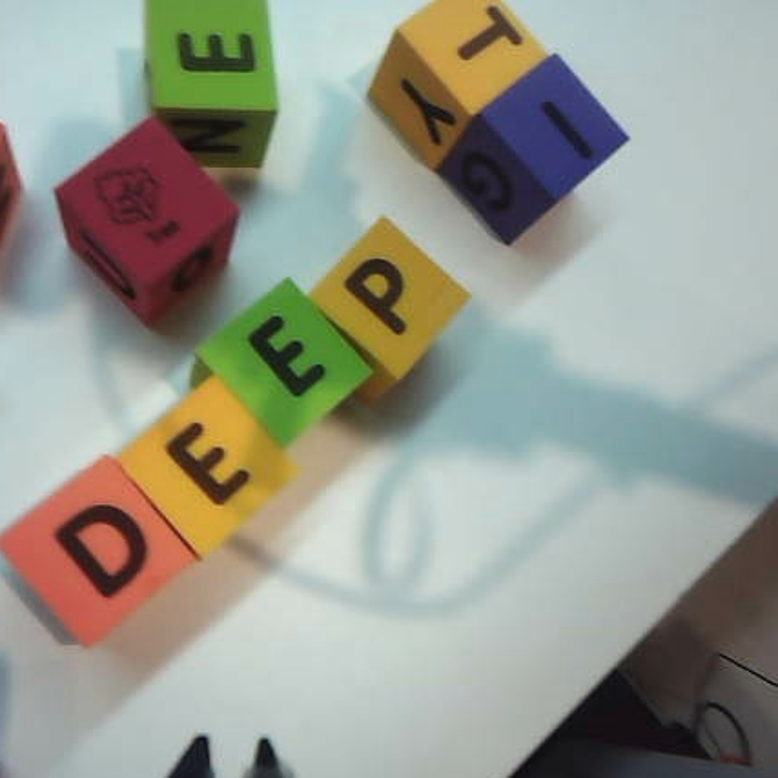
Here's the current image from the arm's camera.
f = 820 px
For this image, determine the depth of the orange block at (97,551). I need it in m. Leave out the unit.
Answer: 0.296
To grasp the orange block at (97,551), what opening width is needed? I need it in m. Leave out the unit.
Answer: 0.049
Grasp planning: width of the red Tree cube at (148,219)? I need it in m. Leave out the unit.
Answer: 0.063
